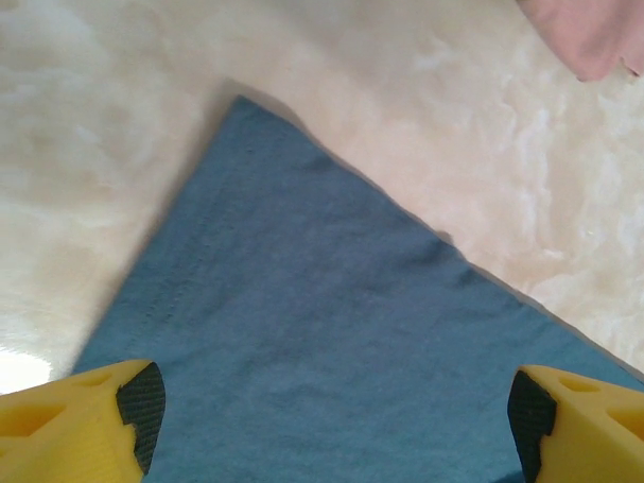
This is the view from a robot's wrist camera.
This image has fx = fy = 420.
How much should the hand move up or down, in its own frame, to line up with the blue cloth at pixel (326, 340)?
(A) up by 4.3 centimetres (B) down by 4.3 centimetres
(B) down by 4.3 centimetres
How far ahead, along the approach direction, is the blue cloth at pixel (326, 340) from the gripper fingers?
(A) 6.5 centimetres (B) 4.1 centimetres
(A) 6.5 centimetres
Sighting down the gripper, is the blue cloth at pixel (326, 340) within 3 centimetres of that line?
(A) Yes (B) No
(B) No
